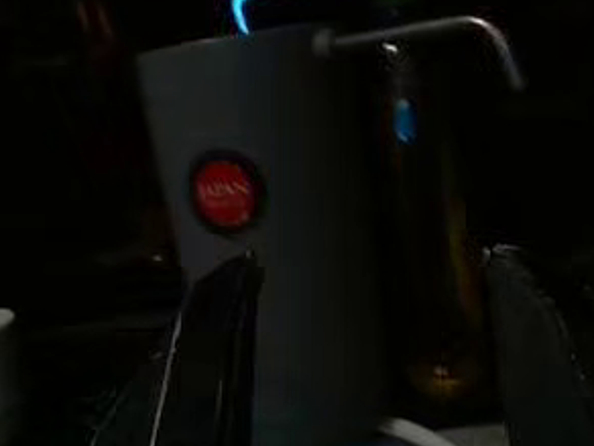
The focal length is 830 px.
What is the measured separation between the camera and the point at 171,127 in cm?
45.0

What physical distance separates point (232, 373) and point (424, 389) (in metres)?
0.46

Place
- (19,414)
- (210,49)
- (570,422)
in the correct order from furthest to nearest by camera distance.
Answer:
(19,414), (210,49), (570,422)

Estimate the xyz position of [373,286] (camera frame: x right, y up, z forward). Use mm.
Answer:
(43, -34, 471)

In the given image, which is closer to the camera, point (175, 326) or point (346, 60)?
point (175, 326)

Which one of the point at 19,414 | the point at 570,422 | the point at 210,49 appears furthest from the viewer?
the point at 19,414

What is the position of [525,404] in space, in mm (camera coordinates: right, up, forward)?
(25, -19, 91)

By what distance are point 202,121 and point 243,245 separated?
0.230 feet

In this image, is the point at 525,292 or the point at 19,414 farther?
the point at 19,414

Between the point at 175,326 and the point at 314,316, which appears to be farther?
the point at 314,316

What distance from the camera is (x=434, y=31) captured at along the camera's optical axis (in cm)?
39.7

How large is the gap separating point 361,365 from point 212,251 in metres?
0.11

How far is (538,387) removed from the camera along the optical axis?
0.09 metres

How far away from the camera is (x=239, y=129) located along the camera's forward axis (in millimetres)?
434

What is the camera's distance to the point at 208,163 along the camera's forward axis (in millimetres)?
441

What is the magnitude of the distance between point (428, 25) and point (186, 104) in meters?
0.14

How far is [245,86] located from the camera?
430 mm

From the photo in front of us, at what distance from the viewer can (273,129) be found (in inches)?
17.04

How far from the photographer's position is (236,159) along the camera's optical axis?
436mm

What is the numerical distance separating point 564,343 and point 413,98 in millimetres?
414

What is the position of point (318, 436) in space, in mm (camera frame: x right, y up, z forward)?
(11, -118, 469)

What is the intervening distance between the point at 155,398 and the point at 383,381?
1.369 feet

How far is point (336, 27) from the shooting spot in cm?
43.8
